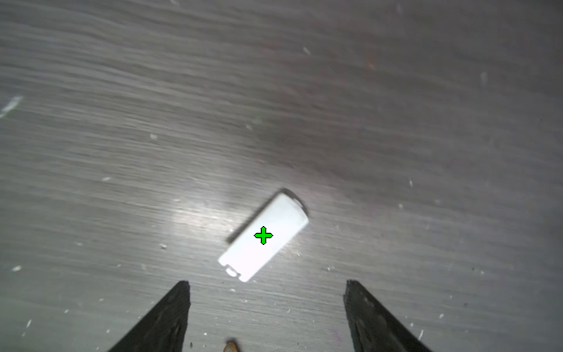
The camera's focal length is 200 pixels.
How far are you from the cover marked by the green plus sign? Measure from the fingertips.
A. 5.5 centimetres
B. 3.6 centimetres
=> B.
